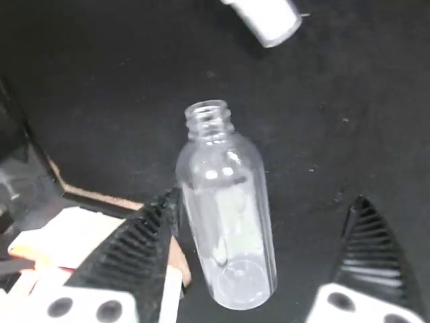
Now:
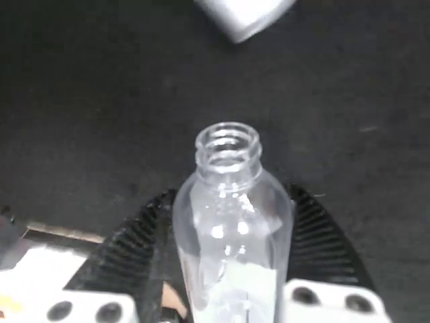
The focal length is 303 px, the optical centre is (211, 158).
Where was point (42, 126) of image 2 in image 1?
[105, 104]
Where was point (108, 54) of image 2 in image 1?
[167, 53]
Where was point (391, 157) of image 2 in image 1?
[358, 140]
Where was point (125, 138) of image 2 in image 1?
[169, 117]
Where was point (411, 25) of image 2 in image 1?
[372, 48]
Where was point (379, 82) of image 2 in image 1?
[351, 85]
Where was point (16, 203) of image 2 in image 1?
[65, 170]
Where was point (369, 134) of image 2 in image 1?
[343, 123]
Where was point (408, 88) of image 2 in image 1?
[370, 90]
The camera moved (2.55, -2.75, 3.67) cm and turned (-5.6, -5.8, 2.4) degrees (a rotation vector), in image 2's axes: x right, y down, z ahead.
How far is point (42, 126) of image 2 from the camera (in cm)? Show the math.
Same point in image 1: (105, 104)
Lens distortion: small
Without the rotation = (105, 104) rotated by (5.6, 5.8, -2.4) degrees = (134, 79)
Disparity in x = 134 - 42 = 92 px
Pixels from centre = 134 - 211 = -77 px
Depth = (focal length × move right - pixels from centre × move ahead) / disparity = (303 × 2.55 - (-77) × 3.67) / 92 = (772.65 - (-282.59)) / 92 = 1055.24 / 92 = 11.5 cm
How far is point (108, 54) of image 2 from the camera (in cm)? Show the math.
Same point in image 1: (167, 53)
Lens distortion: small
Without the rotation = (167, 53) rotated by (5.6, 5.8, -2.4) degrees = (192, 21)
Disparity in x = 192 - 108 = 84 px
Pixels from centre = 192 - 211 = -19 px
Depth = (focal length × move right - pixels from centre × move ahead) / disparity = (303 × 2.55 - (-19) × 3.67) / 84 = (772.65 - (-69.73)) / 84 = 842.38 / 84 = 10.0 cm
